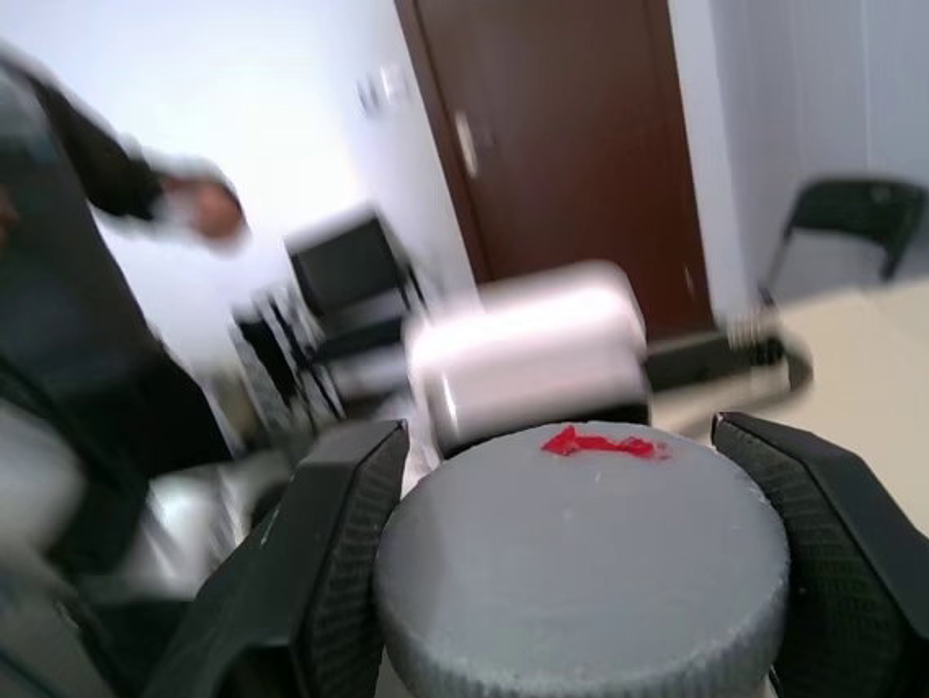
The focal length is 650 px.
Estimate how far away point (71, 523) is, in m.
0.278
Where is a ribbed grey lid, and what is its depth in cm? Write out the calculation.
Pixel: (582, 604)
Opposite edges: (377, 589), (786, 589)
Size in the image = 786 − 377 = 409 px
Actual size ≈ 4.4 cm
Distance from the camera = focal length × actual size / size in the image = 650 × 4.4 / 409 = 7.0 cm
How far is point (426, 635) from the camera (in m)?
0.068
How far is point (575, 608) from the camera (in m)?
0.068
